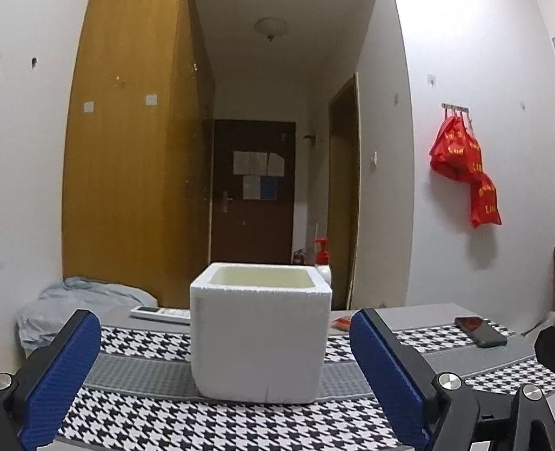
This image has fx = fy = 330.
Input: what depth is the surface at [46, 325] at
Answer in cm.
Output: Its depth is about 107.4 centimeters.
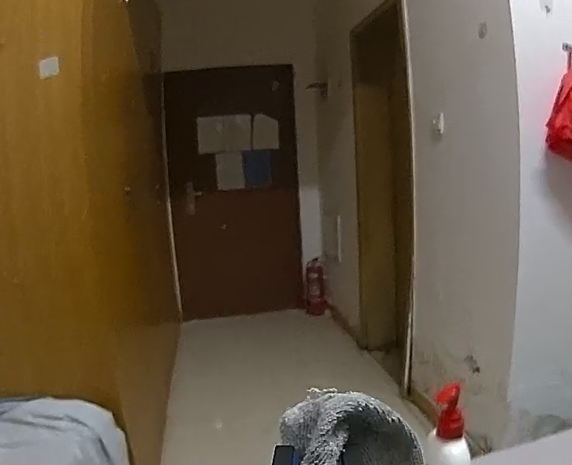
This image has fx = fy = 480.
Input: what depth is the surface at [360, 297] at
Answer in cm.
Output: Its depth is about 301.9 centimeters.
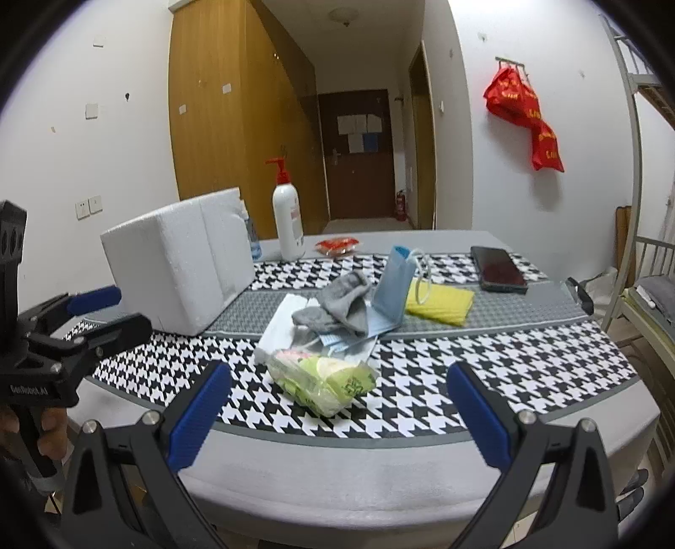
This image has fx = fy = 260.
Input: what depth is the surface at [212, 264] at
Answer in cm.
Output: Its depth is about 31.9 centimeters.
